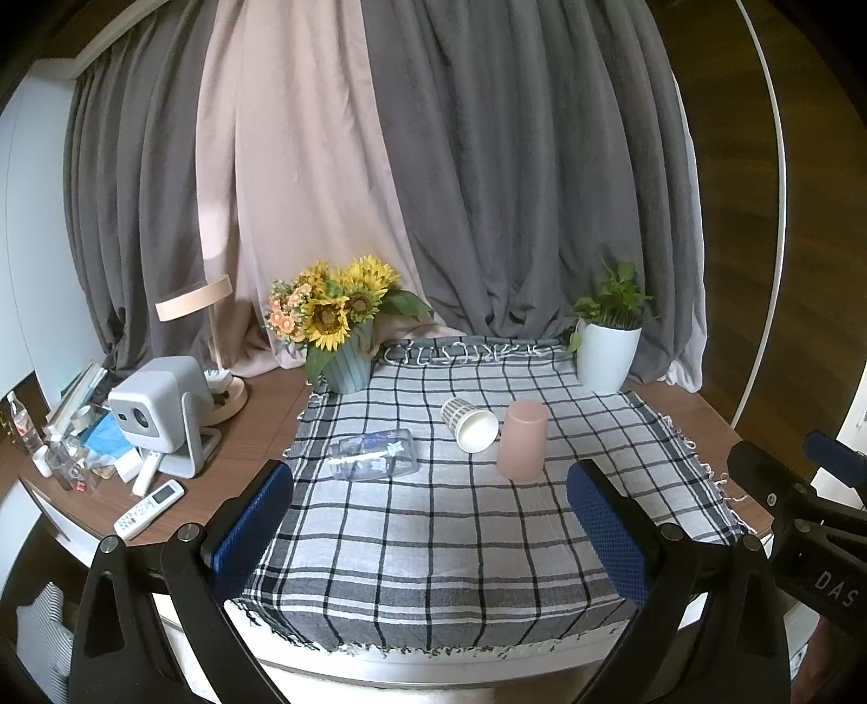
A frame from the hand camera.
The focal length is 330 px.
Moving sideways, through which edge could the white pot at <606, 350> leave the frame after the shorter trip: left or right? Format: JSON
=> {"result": "right"}
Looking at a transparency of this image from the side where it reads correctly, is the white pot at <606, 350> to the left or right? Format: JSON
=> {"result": "right"}
